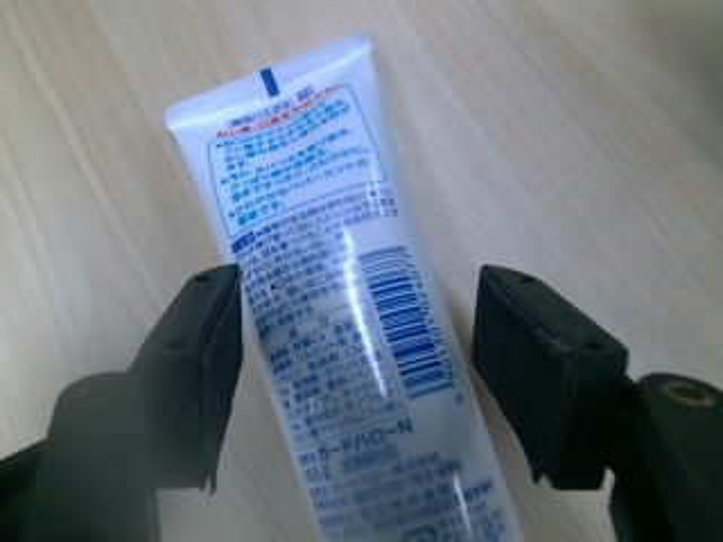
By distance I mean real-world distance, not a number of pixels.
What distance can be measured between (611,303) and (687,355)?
0.02 metres

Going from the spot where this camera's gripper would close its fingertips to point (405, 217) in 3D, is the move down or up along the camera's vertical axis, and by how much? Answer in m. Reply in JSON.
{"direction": "up", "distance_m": 0.019}

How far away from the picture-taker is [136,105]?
147 mm

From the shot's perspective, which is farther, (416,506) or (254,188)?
(254,188)

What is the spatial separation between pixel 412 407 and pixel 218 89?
0.334 ft

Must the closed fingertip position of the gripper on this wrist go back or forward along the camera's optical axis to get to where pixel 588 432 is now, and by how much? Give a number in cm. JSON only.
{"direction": "back", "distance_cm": 4.2}

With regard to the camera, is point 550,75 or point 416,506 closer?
point 416,506

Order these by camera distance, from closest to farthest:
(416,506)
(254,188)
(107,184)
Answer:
(416,506), (254,188), (107,184)

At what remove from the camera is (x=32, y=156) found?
0.483 feet

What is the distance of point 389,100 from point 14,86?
12.3cm

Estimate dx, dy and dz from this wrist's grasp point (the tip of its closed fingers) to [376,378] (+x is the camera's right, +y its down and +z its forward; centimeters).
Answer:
(0.5, 1.5, -1.3)

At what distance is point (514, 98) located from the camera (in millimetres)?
138

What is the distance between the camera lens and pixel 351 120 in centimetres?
12.3

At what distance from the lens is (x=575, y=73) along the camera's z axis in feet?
0.45

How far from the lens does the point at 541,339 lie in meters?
0.07

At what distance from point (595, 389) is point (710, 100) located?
0.11 m

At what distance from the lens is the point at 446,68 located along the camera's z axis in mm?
141

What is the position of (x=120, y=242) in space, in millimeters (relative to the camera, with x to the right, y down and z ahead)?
(-72, -9, 141)

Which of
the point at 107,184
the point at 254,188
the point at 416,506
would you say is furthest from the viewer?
the point at 107,184

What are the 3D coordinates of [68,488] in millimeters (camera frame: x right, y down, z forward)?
(-30, 23, 48)

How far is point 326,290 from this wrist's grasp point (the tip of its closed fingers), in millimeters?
9

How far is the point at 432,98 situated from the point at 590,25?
0.05m

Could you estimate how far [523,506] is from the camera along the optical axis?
0.407ft

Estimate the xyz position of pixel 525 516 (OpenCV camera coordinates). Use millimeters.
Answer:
(40, 60, 124)

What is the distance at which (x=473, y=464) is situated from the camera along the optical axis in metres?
0.10

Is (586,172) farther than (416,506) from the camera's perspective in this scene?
Yes

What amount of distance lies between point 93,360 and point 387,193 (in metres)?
0.10
